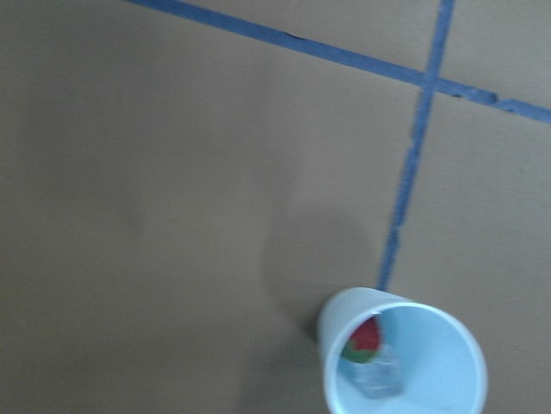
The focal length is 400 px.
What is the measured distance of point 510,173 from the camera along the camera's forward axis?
28.3cm

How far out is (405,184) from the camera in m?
0.279

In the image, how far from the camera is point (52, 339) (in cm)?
26.7

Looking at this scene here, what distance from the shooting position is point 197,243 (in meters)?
0.271

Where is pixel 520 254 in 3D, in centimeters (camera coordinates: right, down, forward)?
(17.4, 3.2, 28.5)

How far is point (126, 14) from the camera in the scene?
0.264m

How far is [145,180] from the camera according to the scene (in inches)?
10.56

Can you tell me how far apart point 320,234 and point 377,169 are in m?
0.060

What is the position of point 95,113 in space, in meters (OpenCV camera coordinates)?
(-0.119, -0.063, 0.265)

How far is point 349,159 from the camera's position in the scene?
0.904 feet

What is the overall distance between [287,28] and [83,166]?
165 mm

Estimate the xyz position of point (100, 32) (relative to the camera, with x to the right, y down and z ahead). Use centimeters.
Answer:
(-11.6, -11.6, 26.3)

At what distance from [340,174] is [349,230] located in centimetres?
3.9

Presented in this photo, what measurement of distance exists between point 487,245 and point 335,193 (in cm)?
11.5

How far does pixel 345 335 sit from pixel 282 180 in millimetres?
117

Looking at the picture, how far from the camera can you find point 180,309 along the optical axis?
27.2cm

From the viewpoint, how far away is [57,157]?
26.4 cm

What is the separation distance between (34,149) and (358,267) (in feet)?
0.759
